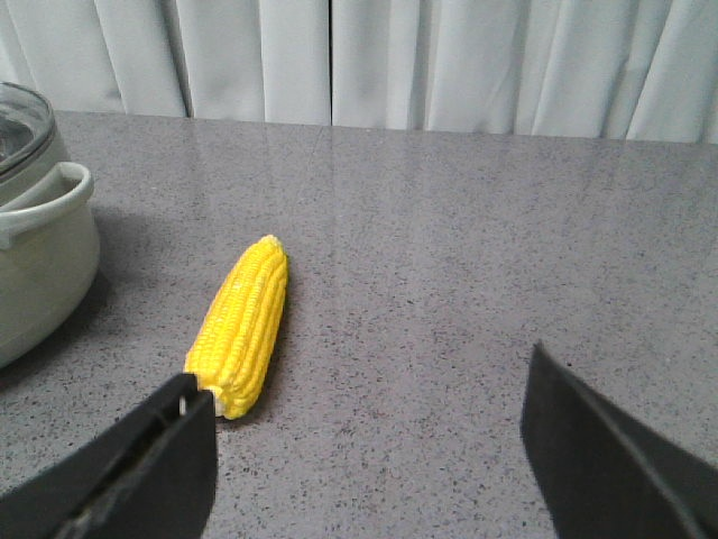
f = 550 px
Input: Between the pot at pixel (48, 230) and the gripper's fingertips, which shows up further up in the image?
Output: In the image, the pot at pixel (48, 230) appears further up.
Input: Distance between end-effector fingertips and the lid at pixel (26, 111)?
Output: I estimate 42 centimeters.
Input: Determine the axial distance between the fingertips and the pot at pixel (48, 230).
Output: Roughly 24 centimeters.
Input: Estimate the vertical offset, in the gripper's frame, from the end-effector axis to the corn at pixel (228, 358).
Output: Move 10 centimeters down.
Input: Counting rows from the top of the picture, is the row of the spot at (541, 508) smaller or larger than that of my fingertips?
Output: The row number is larger for the spot at (541, 508).
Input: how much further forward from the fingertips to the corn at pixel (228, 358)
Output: Around 19 centimeters forward.
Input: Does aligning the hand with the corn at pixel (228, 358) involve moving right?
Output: no
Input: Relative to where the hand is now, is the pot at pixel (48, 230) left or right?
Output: Left, judging by the image.
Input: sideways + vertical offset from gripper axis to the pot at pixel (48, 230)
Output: It's 20 centimeters left and 4 centimeters down.
